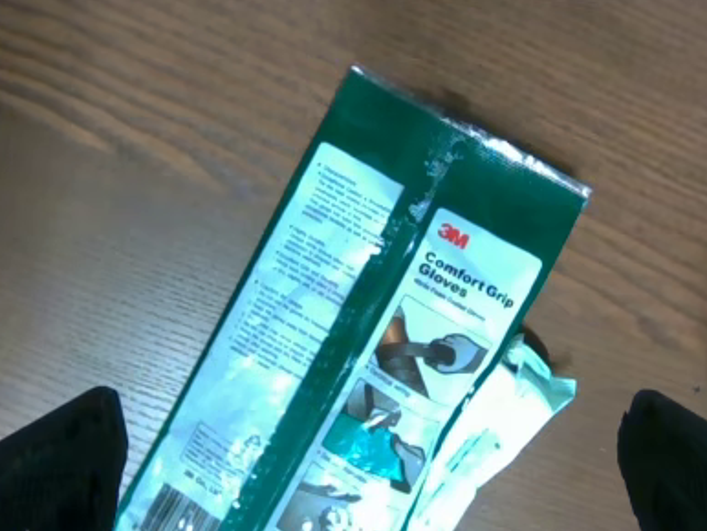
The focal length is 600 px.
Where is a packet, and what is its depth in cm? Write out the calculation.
Location: (424, 220)
Opposite edges: (231, 300), (454, 418)
Size in pixels = √((454 − 231)² + (418 − 300)²) = 252 px
True size ≈ 12.9 cm
Depth = focal length × true size ÷ size in pixels = 600 × 12.9 ÷ 252 = 30.7 cm
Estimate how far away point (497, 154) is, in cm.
30.2
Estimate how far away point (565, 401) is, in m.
0.311
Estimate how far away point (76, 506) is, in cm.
8.5
